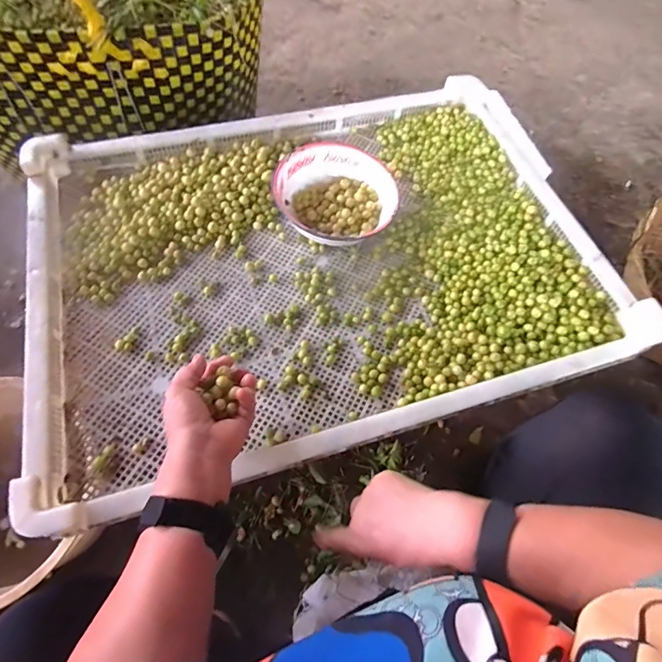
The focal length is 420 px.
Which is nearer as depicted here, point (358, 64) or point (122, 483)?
point (122, 483)

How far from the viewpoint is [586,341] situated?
0.58m

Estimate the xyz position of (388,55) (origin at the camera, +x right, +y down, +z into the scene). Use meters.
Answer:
(0.204, -0.983, 1.484)

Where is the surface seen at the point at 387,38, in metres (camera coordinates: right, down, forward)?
(0.209, -1.084, 1.538)

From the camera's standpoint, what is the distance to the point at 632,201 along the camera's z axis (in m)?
1.25

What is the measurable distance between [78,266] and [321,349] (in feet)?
1.24

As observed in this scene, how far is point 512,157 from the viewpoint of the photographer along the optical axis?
0.75m

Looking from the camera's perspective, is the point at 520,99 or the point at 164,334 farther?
the point at 520,99

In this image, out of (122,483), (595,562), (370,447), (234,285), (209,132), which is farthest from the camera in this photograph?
(370,447)

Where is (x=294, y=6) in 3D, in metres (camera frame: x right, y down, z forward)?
(-0.139, -1.228, 1.570)

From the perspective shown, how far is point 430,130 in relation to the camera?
79.0 centimetres

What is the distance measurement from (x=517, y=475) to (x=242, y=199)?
562 mm

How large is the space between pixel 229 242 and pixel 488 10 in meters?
1.65

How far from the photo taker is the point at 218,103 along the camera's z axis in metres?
0.87

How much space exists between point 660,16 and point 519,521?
2.43 meters

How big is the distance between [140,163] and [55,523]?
22.53 inches

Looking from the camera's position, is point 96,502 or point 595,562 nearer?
point 595,562

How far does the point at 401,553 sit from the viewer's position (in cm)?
38.1

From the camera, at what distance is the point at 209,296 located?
0.62m

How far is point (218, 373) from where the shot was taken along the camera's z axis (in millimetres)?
458

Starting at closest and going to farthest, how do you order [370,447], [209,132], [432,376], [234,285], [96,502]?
[96,502] < [432,376] < [234,285] < [209,132] < [370,447]

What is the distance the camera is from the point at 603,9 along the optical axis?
174.0cm

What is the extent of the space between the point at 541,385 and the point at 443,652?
390 millimetres
